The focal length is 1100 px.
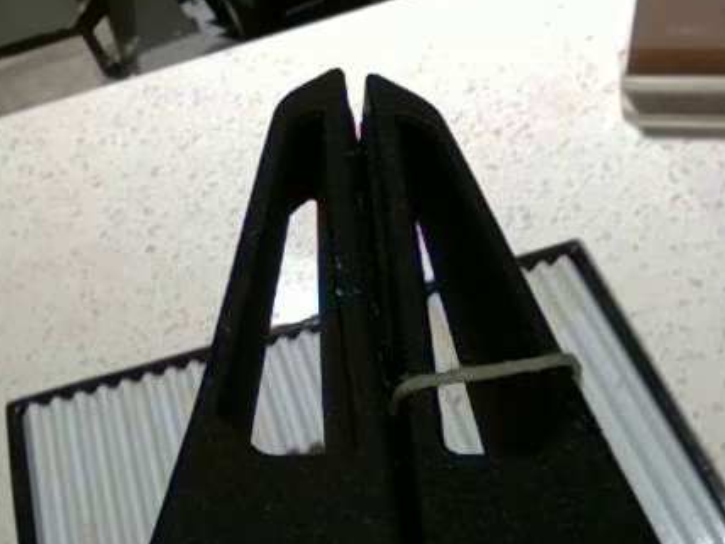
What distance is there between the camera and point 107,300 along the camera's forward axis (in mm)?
439

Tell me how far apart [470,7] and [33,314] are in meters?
0.255

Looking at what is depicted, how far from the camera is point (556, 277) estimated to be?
0.830 feet

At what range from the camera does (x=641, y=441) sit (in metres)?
0.230

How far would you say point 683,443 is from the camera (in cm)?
22.7

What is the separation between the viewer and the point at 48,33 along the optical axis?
1869mm

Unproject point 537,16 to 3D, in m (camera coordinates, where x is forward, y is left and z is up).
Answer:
(0.529, -0.083, 0.123)

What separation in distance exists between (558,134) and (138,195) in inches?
7.21

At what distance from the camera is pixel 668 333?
0.419 m

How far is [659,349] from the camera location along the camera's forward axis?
414 mm

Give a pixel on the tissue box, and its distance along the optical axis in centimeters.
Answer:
(700, 499), 21.9 centimeters

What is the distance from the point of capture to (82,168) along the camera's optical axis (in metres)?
0.483

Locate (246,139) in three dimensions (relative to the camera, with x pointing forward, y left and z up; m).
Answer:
(0.488, 0.052, 0.059)

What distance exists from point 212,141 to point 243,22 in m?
1.018
